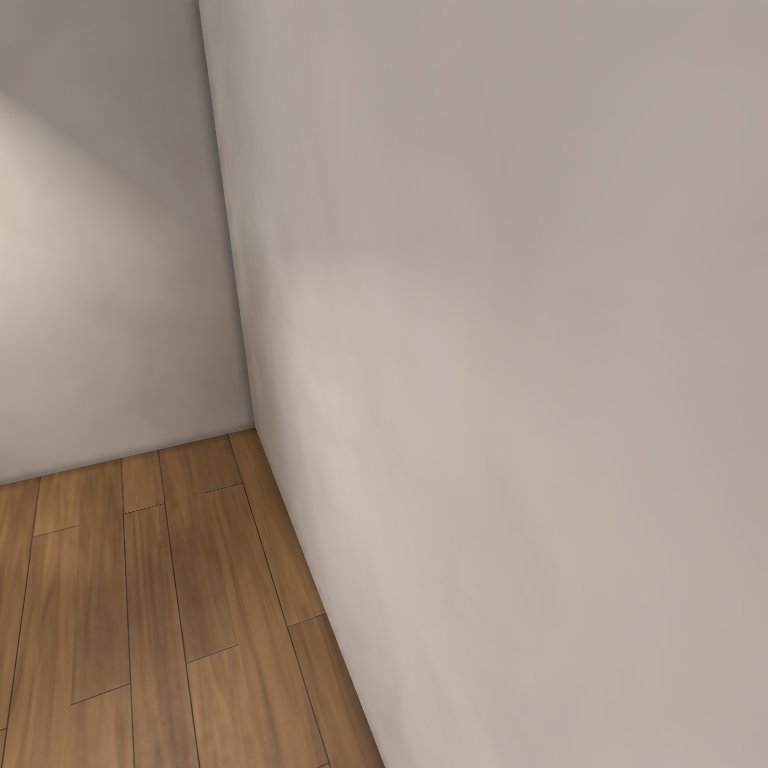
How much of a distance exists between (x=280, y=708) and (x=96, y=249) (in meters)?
1.36

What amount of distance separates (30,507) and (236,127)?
1402 mm

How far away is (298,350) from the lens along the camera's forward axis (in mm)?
1153

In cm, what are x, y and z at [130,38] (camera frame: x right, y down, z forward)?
(-65.7, -89.5, 141.2)

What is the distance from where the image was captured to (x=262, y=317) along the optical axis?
1495mm

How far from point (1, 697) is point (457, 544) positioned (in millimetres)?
1335

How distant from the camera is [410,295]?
582 millimetres

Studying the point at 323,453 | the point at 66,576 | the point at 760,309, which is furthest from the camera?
the point at 66,576

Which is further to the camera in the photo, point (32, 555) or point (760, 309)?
point (32, 555)

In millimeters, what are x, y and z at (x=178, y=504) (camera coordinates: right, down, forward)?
(-689, 404, 1828)

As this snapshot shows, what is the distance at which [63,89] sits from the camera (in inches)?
55.51

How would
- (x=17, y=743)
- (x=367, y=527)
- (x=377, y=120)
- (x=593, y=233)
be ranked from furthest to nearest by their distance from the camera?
(x=17, y=743), (x=367, y=527), (x=377, y=120), (x=593, y=233)

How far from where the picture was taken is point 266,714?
1.27 m

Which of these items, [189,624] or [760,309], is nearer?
[760,309]

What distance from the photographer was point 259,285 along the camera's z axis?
143.7cm

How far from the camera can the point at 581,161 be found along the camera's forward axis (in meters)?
0.32

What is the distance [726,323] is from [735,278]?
2.2cm

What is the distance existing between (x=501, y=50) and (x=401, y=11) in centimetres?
16.5

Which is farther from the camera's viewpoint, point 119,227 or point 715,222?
point 119,227

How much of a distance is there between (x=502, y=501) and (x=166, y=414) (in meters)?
1.76

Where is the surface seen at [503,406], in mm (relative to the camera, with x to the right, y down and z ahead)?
(100, 19, 456)

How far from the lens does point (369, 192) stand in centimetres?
62.9

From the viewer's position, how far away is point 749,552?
273mm
